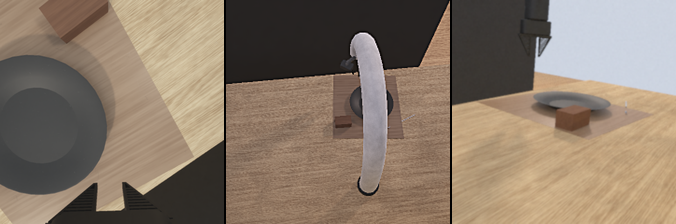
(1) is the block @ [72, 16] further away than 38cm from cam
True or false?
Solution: False.
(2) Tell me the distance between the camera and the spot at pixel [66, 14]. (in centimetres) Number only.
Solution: 23.4
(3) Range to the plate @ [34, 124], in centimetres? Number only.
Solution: 29.2
